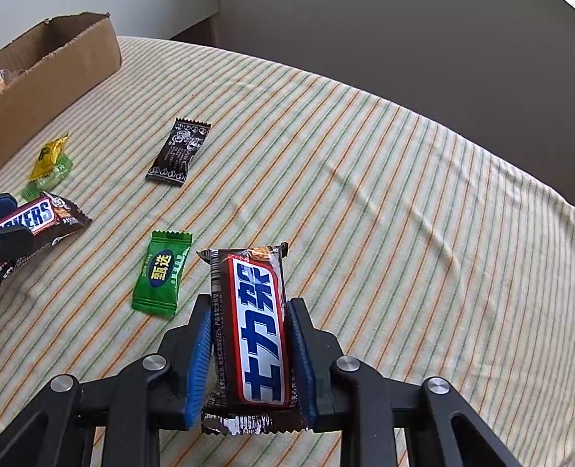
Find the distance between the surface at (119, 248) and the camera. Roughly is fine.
approx. 0.16 meters

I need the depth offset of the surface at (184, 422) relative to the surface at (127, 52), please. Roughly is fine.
approx. -0.21 meters

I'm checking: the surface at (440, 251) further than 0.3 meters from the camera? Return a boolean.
false

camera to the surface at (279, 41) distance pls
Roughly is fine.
approx. 0.64 meters

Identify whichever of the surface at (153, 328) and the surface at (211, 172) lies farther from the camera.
the surface at (211, 172)

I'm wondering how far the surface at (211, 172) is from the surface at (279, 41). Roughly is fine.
approx. 0.62 meters

